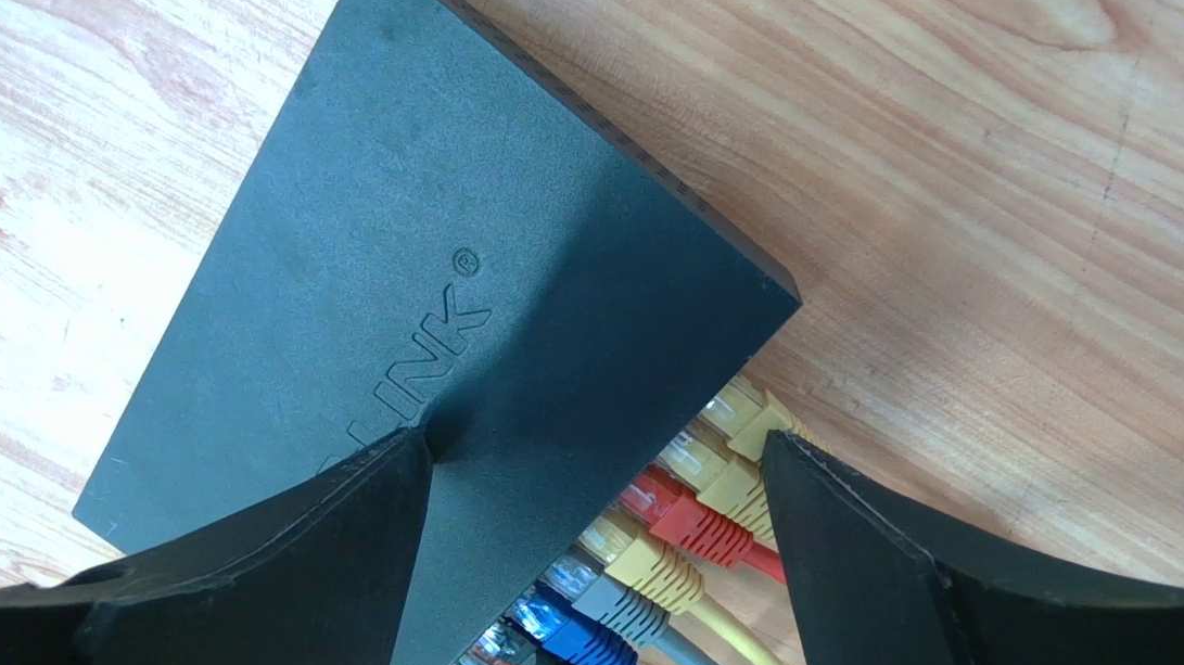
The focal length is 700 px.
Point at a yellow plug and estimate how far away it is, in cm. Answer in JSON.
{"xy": [698, 460], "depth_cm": 15.8}
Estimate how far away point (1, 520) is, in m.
0.230
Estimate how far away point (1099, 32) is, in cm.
13.1
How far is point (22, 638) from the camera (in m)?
0.047
